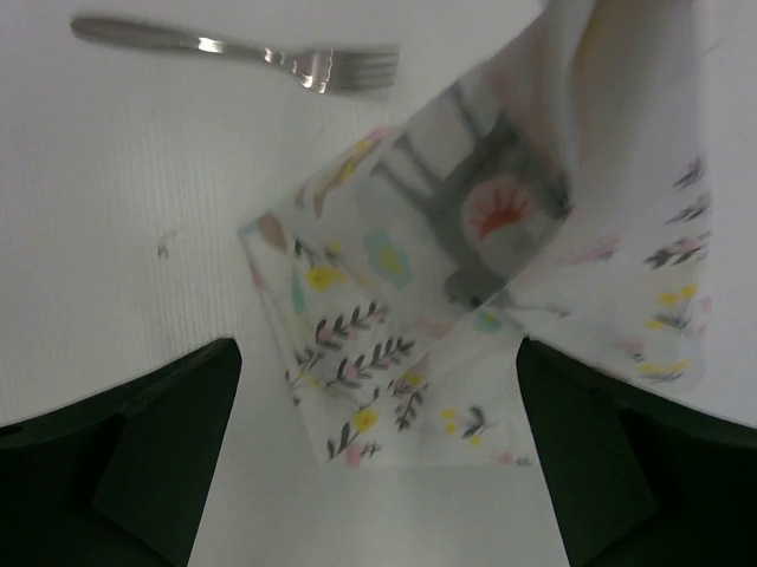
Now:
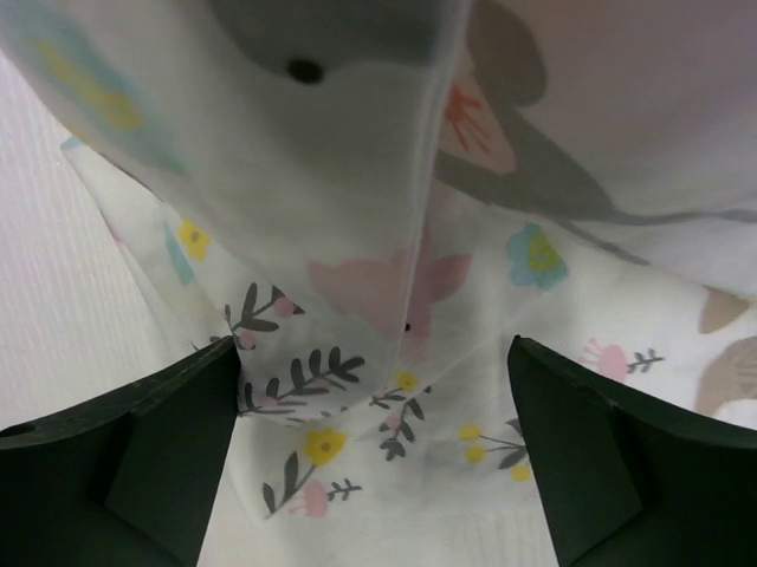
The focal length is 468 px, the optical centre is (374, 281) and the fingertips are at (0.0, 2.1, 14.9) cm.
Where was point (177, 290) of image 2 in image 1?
[292, 318]
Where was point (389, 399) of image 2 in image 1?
[402, 393]
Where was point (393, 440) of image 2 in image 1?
[402, 418]
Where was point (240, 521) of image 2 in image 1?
[311, 464]
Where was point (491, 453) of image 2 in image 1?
[459, 428]
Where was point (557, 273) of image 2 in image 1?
[496, 326]
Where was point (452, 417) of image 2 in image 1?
[438, 404]
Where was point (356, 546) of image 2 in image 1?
[376, 488]
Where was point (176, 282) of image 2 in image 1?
[293, 313]
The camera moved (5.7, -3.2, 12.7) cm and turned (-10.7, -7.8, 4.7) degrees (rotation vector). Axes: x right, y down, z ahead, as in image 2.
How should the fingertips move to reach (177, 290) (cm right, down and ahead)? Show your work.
Same point in image 1: (292, 318)
Lens distortion: small
Without the rotation = (292, 318) rotated by (10.7, 7.8, -4.7) degrees = (356, 234)
Disparity in x = 356 - 177 = 179 px
Pixels from centre = 356 - 374 = -18 px
Depth = (focal length × move right - pixels from centre × move ahead) / disparity = (468 × 5.7 - (-18) × 12.7) / 179 = (2667.6 - (-228.6)) / 179 = 2896.2 / 179 = 16.2 cm
Right of the camera = (x - centre x) × depth / focal length = (177 - 374) × 16.2 / 468 = -6.8 cm
Down from the camera = (y - centre y) × depth / focal length = (290 - 281) × 16.2 / 468 = 0.3 cm
From the fingertips = (right, down, depth) - fingertips = (-6.8, 0.3, 16.2) - (0.0, 2.1, 14.9) = (-6.8, -1.8, 1.3) cm
Is that point where the fingertips would close? no
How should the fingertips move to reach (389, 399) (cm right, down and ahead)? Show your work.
Same point in image 1: (402, 393)
Lens distortion: small
Without the rotation = (402, 393) rotated by (10.7, 7.8, -4.7) degrees = (471, 299)
Disparity in y = 299 - 399 = -100 px
Pixels from centre = 299 - 281 = 18 px
Depth = (focal length × move down - pixels from centre × move ahead) / disparity = (468 × (-3.2) - 18 × 12.7) / (-100) = (-1497.6 - 228.6) / (-100) = -1726.2 / (-100) = 17.3 cm
Right of the camera = (x - centre x) × depth / focal length = (389 - 374) × 17.3 / 468 = 0.6 cm
Down from the camera = (y - centre y) × depth / focal length = (399 - 281) × 17.3 / 468 = 4.4 cm
From the fingertips = (right, down, depth) - fingertips = (0.6, 4.4, 17.3) - (0.0, 2.1, 14.9) = (0.6, 2.3, 2.4) cm
Is that point where the fingertips would close? no
